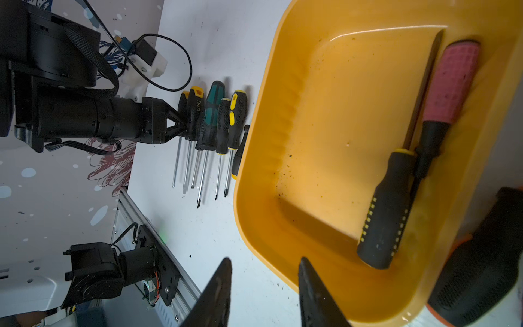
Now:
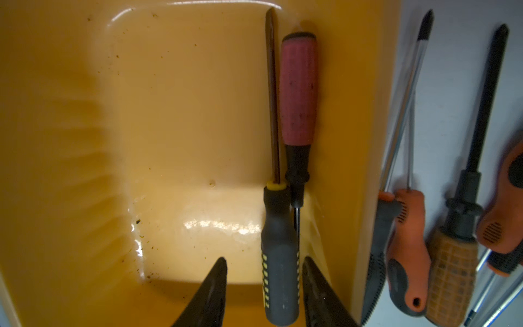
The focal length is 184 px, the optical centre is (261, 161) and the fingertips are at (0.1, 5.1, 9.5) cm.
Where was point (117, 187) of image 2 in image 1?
[290, 130]
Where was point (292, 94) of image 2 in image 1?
[443, 80]
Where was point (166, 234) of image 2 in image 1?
[302, 170]
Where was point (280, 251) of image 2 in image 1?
[391, 198]
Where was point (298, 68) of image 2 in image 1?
[455, 63]
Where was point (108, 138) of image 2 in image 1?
[299, 102]
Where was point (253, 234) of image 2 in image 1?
[366, 192]
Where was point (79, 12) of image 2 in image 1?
[319, 36]
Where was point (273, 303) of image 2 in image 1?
[368, 238]
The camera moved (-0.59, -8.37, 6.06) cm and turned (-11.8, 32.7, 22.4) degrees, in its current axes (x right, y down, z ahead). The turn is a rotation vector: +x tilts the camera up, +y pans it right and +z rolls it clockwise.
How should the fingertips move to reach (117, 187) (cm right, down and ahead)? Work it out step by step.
Match in image 1: (290, 130)
Lens distortion: small
Corrected for the turn = (290, 130) rotated by (11.8, -32.7, -22.4) degrees = (155, 96)
Disparity in y = 96 - 187 = -91 px
Pixels from centre = 96 - 161 = -65 px
Depth = (focal length × move down - pixels from centre × move ahead) / disparity = (184 × (-8.37) - (-65) × 6.06) / (-91) = (-1540.08 - (-393.9)) / (-91) = -1146.18 / (-91) = 12.6 cm
Right of the camera = (x - centre x) × depth / focal length = (117 - 261) × 12.6 / 184 = -9.9 cm
Down from the camera = (y - centre y) × depth / focal length = (187 - 161) × 12.6 / 184 = 1.8 cm
From the fingertips = (right, down, depth) - fingertips = (-9.9, 1.8, 12.6) - (0.1, 5.1, 9.5) = (-10.0, -3.3, 3.1) cm
Would closing now pinch that exact spot? no
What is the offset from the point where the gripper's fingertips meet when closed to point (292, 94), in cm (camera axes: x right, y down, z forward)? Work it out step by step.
Match in image 1: (443, 80)
Lens distortion: small
Corrected for the turn = (443, 80) rotated by (11.8, -32.7, -22.4) degrees = (272, 21)
Disparity in y = 21 - 94 = -73 px
Pixels from centre = 21 - 161 = -140 px
Depth = (focal length × move down - pixels from centre × move ahead) / disparity = (184 × (-8.37) - (-140) × 6.06) / (-73) = (-1540.08 - (-848.4)) / (-73) = -691.68 / (-73) = 9.5 cm
Right of the camera ≈ 1.6 cm
Down from the camera ≈ -3.3 cm
From the fingertips = (right, down, depth) - fingertips = (1.6, -3.3, 9.5) - (0.1, 5.1, 9.5) = (1.5, -8.4, 0.0) cm
Would closing now pinch that exact spot? no
